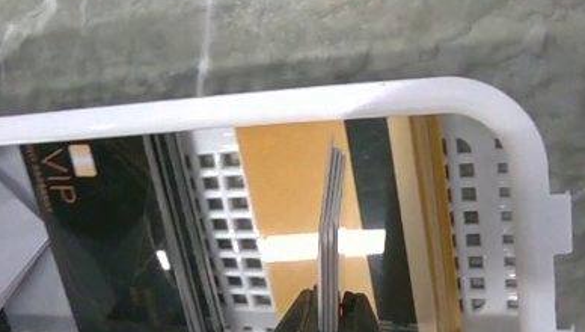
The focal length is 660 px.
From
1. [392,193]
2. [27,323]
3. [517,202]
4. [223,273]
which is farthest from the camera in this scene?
[27,323]

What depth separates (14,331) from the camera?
281 millimetres

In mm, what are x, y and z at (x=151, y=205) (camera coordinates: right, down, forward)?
(-47, 14, 226)

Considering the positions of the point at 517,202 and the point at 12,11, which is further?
the point at 12,11

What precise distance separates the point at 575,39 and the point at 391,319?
0.097 metres

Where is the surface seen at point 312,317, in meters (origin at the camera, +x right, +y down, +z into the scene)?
(0.004, 0.029, 0.122)

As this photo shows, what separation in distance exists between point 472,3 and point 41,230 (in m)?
0.172

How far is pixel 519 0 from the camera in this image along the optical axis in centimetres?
16.9

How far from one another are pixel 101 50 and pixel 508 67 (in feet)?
0.438

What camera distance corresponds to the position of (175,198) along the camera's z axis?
223 mm

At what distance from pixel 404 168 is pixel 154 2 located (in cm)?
9.6

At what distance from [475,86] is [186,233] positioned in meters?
0.121

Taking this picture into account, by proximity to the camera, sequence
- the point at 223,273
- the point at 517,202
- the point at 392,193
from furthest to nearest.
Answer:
the point at 223,273 > the point at 392,193 > the point at 517,202

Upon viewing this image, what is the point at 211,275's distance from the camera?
23.0 cm

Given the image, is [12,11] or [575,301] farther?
[12,11]

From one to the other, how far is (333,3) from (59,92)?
0.109 m

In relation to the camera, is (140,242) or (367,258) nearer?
(367,258)

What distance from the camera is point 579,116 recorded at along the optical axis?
17.1cm

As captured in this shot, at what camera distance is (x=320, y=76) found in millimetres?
199

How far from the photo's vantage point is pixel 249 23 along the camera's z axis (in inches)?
8.02

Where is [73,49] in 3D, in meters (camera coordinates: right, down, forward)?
(-0.074, -0.039, 0.234)

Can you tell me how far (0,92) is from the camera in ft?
0.834

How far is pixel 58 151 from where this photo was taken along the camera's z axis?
0.232 metres
